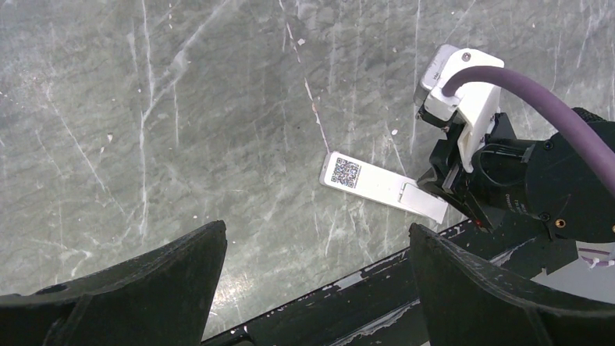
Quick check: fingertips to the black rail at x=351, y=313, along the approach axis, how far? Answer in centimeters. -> 5.0 cm
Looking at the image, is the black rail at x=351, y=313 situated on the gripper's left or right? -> right
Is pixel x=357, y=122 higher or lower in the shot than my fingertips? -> higher
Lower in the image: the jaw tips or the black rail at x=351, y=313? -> the black rail at x=351, y=313
